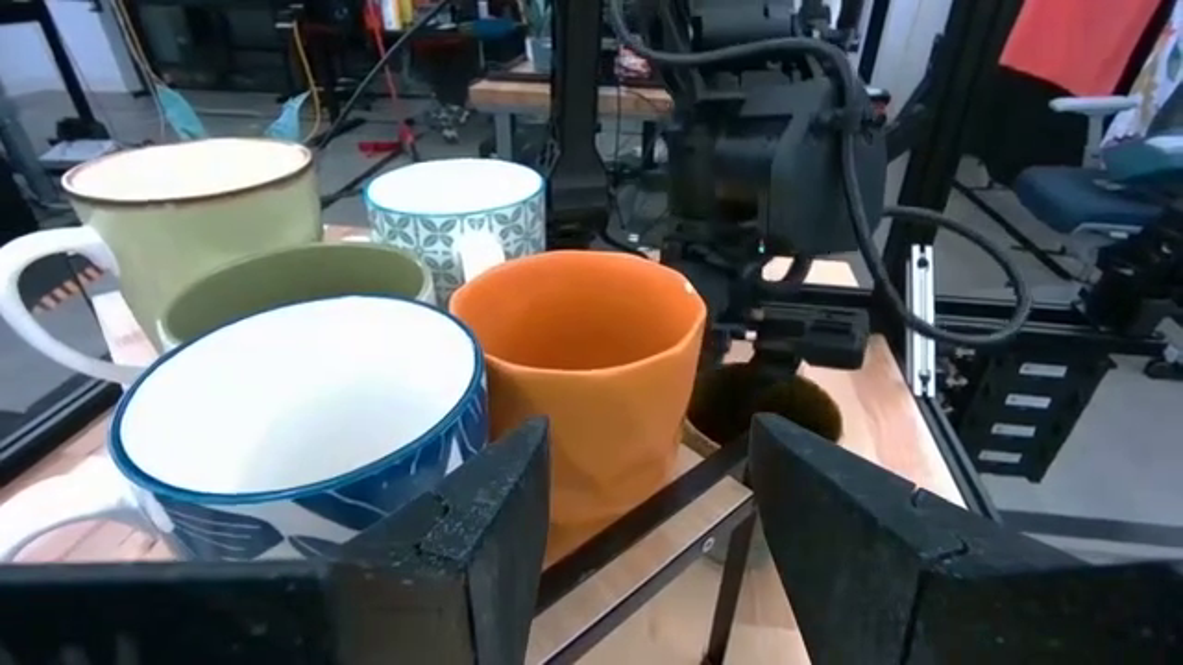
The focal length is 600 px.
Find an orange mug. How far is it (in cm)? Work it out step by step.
Position in the image: (585, 320)
Endpoints: (560, 251), (638, 504)
Size in pixels = √((638 - 560)² + (504 - 251)²) = 265 px
Actual size ≈ 10.0 cm
Distance = focal length · actual size / size in pixels = 600 · 10.0 / 265 = 22.6 cm
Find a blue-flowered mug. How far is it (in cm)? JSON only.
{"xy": [440, 202], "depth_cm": 26.2}
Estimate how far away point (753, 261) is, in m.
0.334
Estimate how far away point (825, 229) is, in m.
0.293
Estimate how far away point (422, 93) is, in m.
4.354
